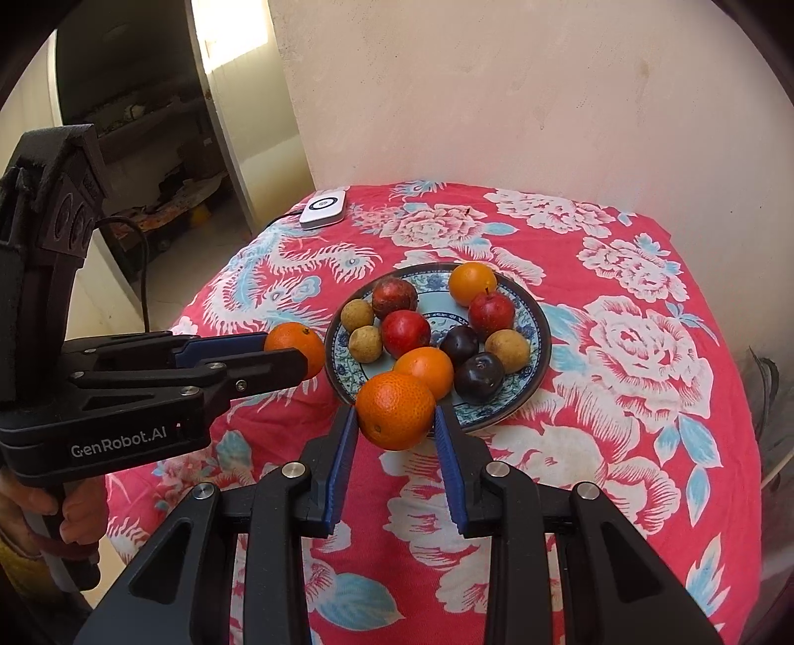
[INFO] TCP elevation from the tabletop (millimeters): 39
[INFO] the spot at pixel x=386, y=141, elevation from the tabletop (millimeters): 80
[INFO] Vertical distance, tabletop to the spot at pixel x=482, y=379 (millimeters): 27
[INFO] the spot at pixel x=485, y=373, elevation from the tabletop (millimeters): 28
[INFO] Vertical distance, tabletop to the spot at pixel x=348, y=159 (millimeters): 56
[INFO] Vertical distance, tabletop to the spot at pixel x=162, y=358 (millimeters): 75
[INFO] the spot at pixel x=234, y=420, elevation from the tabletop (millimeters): 0
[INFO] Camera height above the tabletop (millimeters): 156
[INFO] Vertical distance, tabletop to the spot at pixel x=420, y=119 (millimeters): 110
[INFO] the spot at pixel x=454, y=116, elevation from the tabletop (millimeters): 112
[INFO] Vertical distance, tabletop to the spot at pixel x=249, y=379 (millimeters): 70
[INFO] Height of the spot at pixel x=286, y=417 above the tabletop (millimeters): 0
